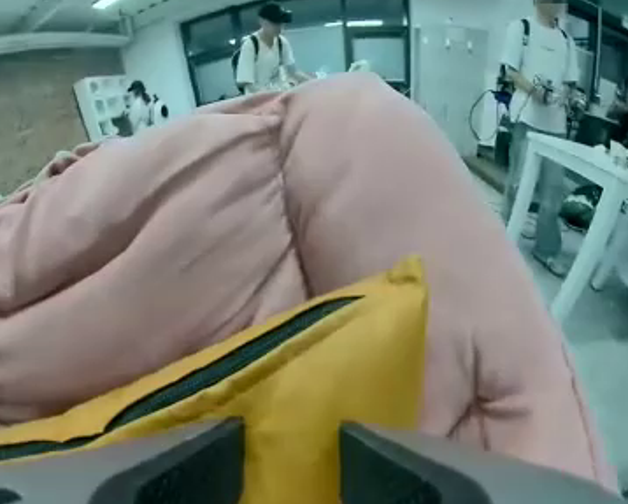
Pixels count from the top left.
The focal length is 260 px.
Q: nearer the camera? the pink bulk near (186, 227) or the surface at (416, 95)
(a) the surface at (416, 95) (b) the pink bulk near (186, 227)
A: (b) the pink bulk near (186, 227)
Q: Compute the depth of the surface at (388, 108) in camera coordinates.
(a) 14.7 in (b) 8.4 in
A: (b) 8.4 in
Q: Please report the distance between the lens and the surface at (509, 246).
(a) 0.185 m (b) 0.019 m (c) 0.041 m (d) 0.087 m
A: (a) 0.185 m
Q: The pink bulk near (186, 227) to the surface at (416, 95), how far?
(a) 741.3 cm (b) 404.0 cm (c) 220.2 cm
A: (b) 404.0 cm
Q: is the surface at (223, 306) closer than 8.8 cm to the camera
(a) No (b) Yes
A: (a) No
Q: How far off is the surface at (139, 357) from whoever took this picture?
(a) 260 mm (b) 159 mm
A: (b) 159 mm
